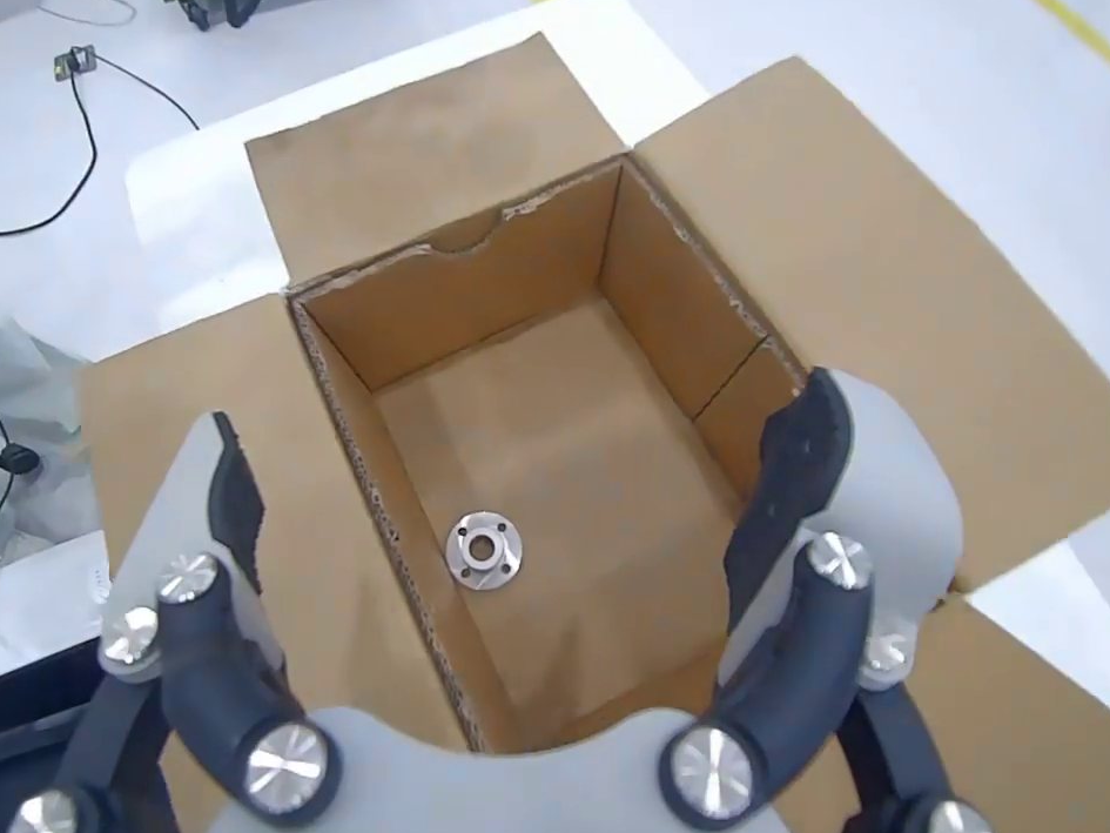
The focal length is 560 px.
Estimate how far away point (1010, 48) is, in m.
1.44
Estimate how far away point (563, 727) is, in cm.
37.6
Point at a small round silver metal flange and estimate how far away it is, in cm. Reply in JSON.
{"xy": [484, 552], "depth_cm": 41.5}
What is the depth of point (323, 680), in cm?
24.6
